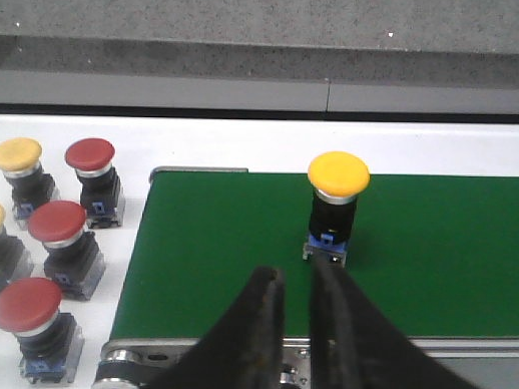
Measure the width of the yellow button @ <340, 174> from the image. -> I'd say 1.4 inches.
Distance of the green conveyor belt from the lens? -> About 13.9 inches from the camera.
In this picture, how far from the camera is the red button @ <30, 300>? -> Its depth is about 12.0 inches.
Find the depth of the yellow button @ <340, 174>. -> Looks like 11.5 inches.
